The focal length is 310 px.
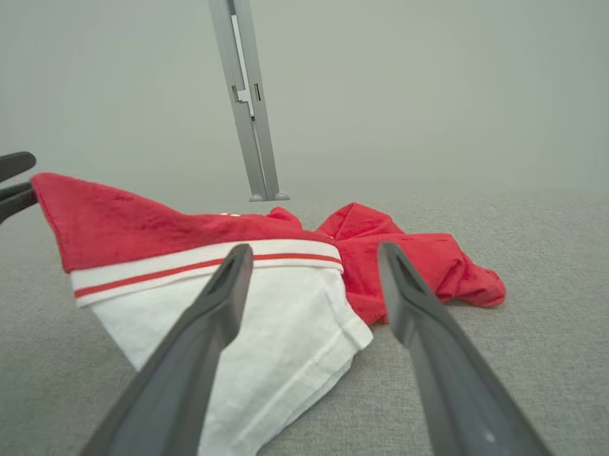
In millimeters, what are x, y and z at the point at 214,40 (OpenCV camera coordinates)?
(-188, -392, 644)

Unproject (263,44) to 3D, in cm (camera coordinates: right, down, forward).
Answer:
(-8.5, -38.1, 64.1)

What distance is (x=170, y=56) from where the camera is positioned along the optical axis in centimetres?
66.6

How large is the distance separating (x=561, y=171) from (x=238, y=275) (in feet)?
2.940

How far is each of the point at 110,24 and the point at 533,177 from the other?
1.008 meters

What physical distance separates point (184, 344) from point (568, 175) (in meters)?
0.935

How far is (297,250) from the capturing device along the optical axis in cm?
20.8

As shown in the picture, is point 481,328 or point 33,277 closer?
point 481,328

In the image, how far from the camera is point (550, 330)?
222 mm

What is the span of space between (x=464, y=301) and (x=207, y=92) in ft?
2.211

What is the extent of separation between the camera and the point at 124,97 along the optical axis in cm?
71.9

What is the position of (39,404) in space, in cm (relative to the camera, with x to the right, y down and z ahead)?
(-18.9, 12.6, 21.3)

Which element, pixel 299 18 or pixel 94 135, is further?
pixel 94 135

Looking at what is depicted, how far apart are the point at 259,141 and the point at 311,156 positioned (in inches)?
5.17

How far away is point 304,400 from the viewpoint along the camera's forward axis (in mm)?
186

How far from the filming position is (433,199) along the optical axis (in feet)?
1.383

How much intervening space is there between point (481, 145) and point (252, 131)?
1.736ft

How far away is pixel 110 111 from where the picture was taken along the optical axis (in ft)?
2.425

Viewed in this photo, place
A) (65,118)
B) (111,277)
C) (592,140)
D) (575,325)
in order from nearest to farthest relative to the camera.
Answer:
1. (111,277)
2. (575,325)
3. (592,140)
4. (65,118)

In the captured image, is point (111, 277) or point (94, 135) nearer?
point (111, 277)

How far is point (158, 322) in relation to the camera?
0.162 m

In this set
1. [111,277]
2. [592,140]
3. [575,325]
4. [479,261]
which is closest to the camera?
[111,277]

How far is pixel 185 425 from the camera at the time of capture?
59 millimetres
